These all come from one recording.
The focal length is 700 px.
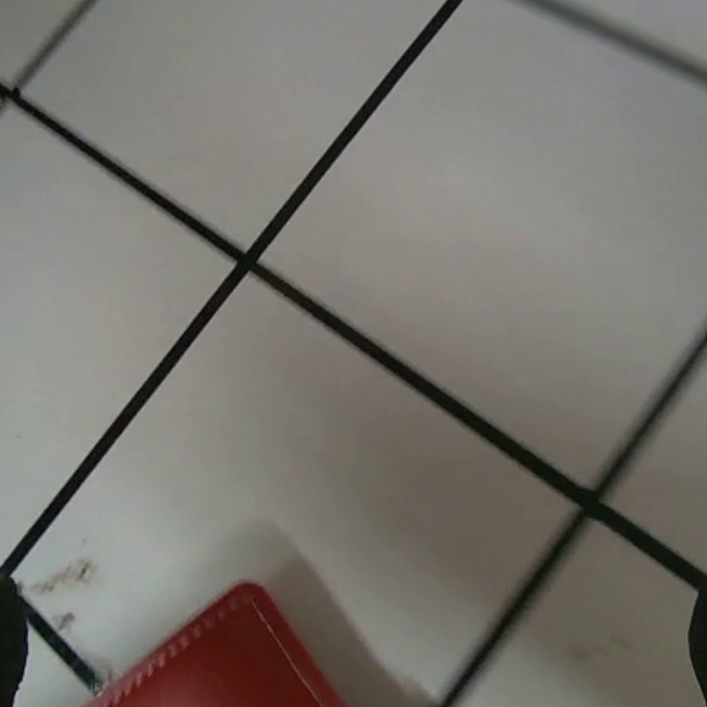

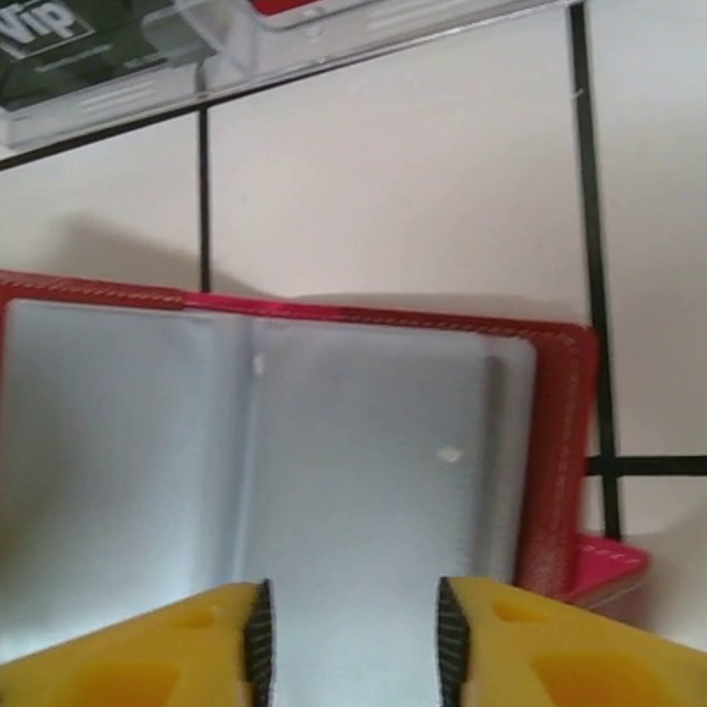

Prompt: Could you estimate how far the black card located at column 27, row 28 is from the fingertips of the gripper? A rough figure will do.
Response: 17 cm

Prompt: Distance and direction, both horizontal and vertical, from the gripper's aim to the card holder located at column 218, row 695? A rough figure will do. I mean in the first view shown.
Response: Left: 3 cm / down: 6 cm

